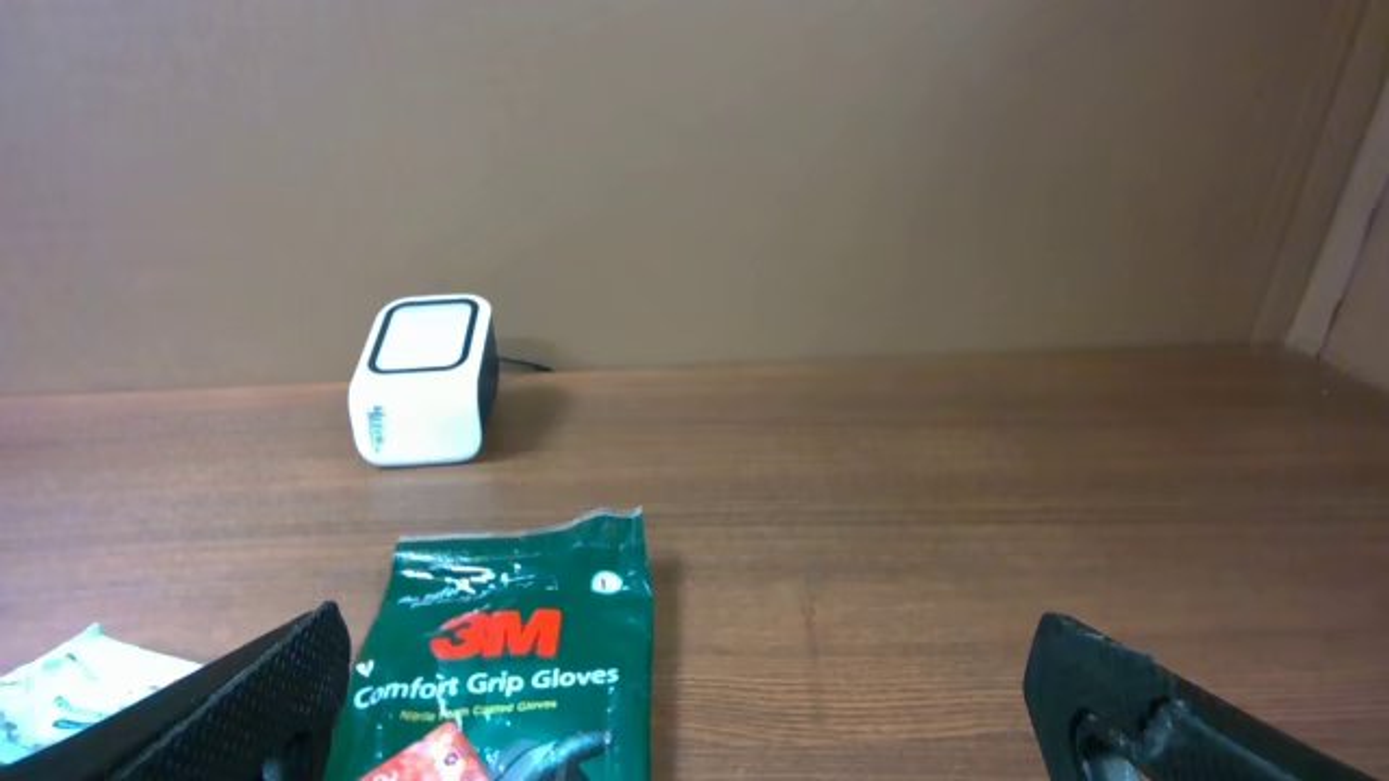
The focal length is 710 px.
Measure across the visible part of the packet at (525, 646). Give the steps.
Real span ≈ 13.2 cm
Endpoints: (363, 646), (650, 646)
Span in the image = 650 - 363 = 287 px
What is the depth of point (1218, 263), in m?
0.600
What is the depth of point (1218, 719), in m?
0.065
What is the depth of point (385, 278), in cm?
59.9
